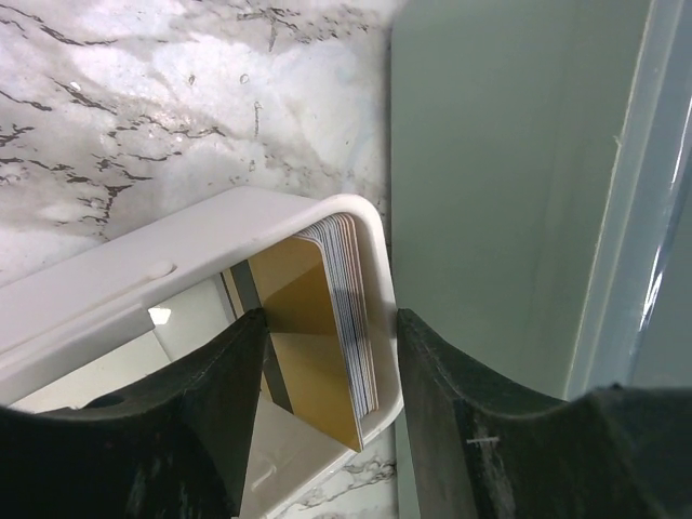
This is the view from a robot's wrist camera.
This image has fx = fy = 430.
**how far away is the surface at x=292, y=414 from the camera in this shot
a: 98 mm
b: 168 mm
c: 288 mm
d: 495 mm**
b: 168 mm

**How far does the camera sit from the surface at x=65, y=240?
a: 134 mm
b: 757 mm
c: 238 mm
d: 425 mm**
a: 134 mm

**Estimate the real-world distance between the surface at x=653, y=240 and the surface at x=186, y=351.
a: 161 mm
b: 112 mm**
a: 161 mm

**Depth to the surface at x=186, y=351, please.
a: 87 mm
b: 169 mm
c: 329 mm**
b: 169 mm

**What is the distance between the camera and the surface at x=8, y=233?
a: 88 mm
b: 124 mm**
b: 124 mm

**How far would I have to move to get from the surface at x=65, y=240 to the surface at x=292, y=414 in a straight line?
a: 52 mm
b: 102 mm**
b: 102 mm

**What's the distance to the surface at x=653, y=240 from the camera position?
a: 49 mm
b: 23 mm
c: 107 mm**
c: 107 mm

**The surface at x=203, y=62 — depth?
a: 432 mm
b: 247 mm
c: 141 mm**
c: 141 mm

